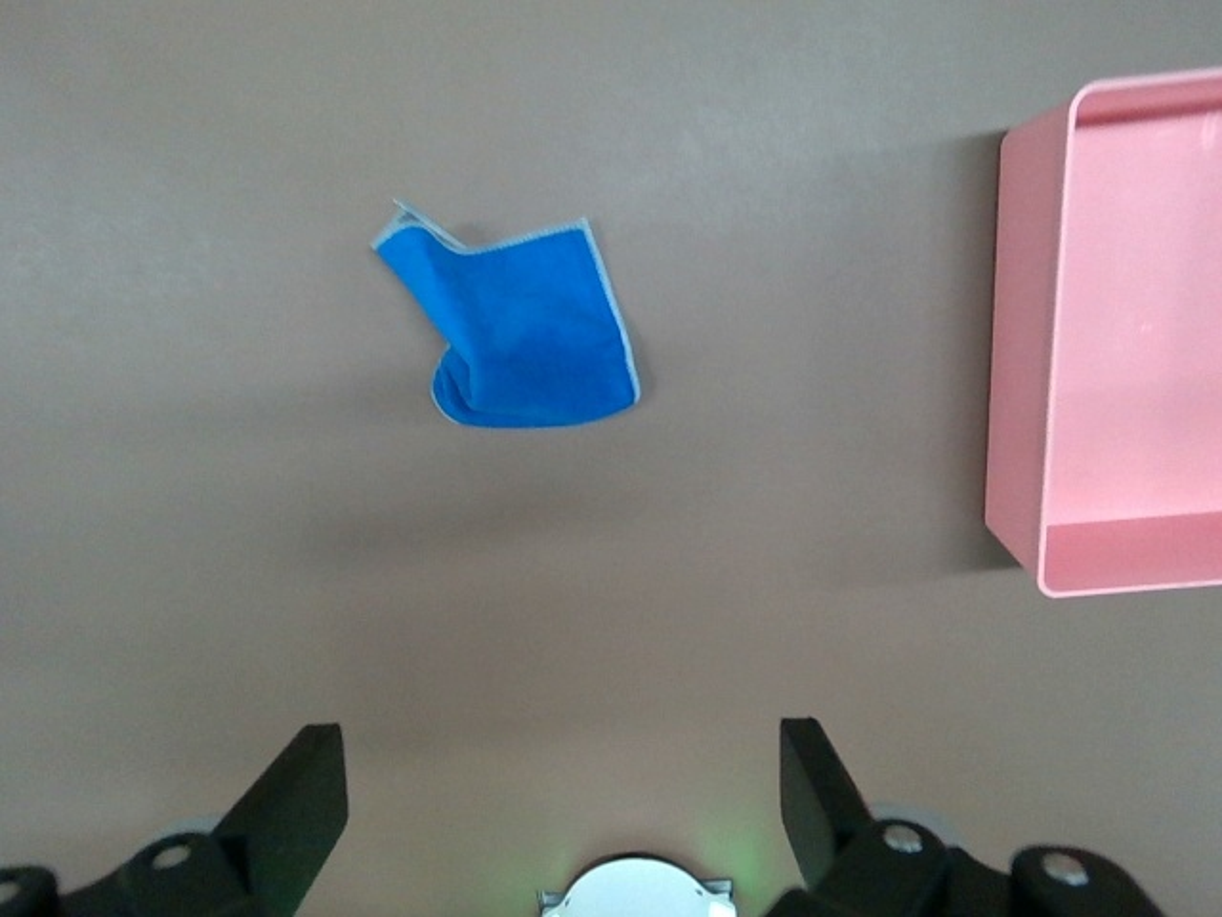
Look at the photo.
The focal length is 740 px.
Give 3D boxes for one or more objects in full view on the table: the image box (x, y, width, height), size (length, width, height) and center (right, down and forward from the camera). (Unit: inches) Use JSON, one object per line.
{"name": "blue cloth", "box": [372, 204, 268, 224], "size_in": [6.6, 5.9, 2.9], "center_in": [-2.8, -3.9, 20.6]}

